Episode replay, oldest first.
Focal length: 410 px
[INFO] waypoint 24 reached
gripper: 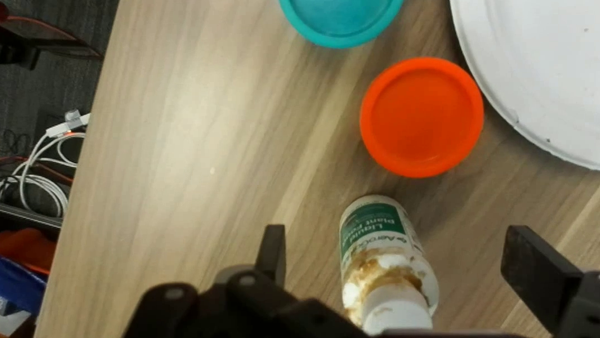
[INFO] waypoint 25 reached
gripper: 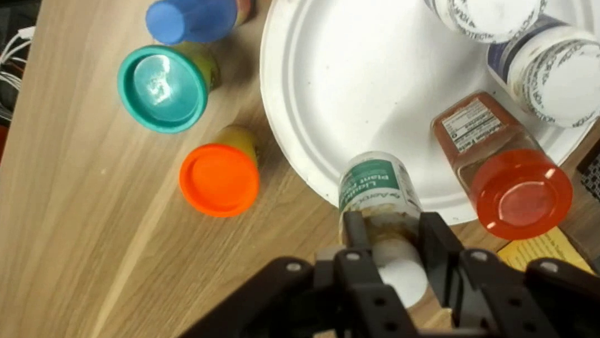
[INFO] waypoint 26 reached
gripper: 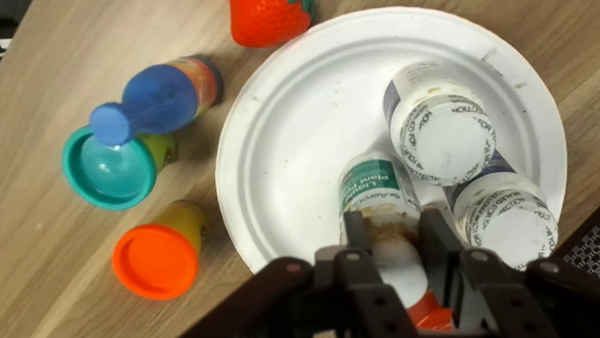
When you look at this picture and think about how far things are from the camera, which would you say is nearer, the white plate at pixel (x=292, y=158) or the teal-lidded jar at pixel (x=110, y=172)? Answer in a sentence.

Between the white plate at pixel (x=292, y=158) and the teal-lidded jar at pixel (x=110, y=172), the one more in the foreground is the teal-lidded jar.

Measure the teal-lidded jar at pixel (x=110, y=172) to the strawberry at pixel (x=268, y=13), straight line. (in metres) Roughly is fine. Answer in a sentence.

The actual distance between the teal-lidded jar at pixel (x=110, y=172) and the strawberry at pixel (x=268, y=13) is close to 0.13 meters.

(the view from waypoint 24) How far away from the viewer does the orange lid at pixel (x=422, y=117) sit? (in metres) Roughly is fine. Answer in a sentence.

The depth at the orange lid at pixel (x=422, y=117) is 0.17 meters.

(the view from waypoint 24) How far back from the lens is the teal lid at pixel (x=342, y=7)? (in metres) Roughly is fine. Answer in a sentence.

The range from the camera to the teal lid at pixel (x=342, y=7) is 0.17 meters.

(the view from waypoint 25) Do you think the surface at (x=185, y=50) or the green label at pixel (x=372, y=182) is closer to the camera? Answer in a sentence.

Comparing how far the surface at (x=185, y=50) and the green label at pixel (x=372, y=182) are from the camera, the nearer is the green label at pixel (x=372, y=182).

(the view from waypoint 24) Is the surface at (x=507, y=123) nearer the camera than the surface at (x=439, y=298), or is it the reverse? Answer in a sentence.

Between the surface at (x=439, y=298) and the surface at (x=507, y=123), the nearer to the camera turns out to be the surface at (x=507, y=123).

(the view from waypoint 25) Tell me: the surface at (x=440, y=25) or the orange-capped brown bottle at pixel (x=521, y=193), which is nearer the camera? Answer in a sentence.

Of the orange-capped brown bottle at pixel (x=521, y=193) and the surface at (x=440, y=25), the one nearer the lens is the orange-capped brown bottle at pixel (x=521, y=193).

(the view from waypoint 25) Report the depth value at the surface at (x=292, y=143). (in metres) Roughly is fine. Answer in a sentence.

The camera sees the surface at (x=292, y=143) at a depth of 0.29 meters.

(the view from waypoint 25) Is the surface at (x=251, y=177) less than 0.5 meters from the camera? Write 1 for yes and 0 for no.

1

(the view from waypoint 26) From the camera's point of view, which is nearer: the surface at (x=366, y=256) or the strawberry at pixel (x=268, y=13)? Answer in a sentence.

In the comparison between the surface at (x=366, y=256) and the strawberry at pixel (x=268, y=13), the closer to the camera is the surface at (x=366, y=256).

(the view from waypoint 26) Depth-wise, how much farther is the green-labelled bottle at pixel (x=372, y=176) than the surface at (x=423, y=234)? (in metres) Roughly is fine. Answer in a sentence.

Along the depth axis, the green-labelled bottle at pixel (x=372, y=176) lies beyond the surface at (x=423, y=234) by 0.04 meters.

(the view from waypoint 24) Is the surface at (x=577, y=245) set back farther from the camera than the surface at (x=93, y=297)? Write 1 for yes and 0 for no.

0

